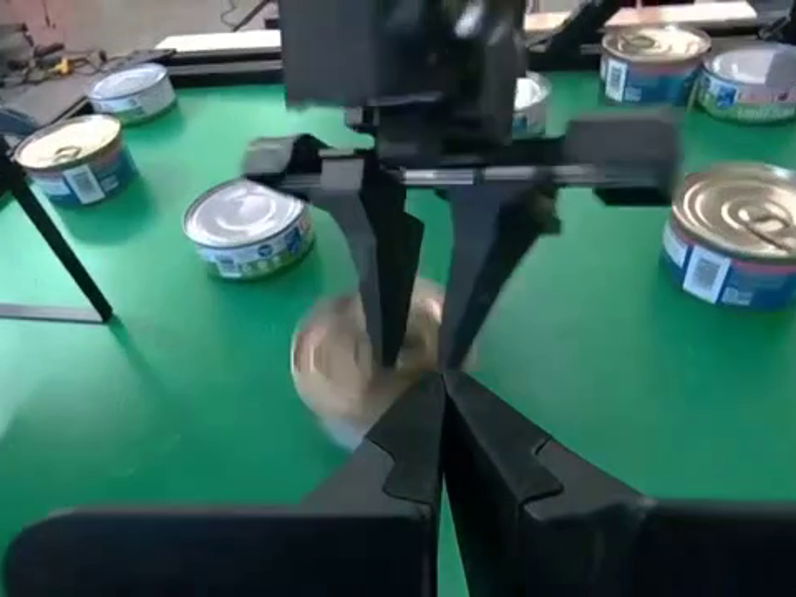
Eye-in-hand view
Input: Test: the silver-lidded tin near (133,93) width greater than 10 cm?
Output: no
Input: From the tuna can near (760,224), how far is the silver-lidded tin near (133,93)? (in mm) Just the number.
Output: 568
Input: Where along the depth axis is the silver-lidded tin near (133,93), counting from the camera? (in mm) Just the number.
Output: 554
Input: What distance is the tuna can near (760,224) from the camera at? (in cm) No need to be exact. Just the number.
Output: 28
